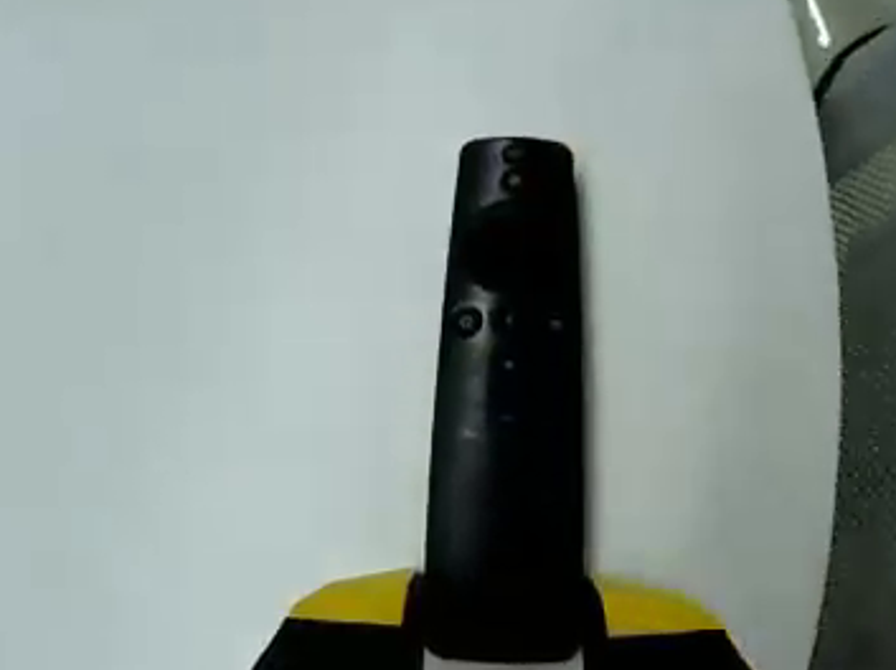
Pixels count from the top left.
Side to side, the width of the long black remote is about 3.4 cm.
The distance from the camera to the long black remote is 10.5 cm.
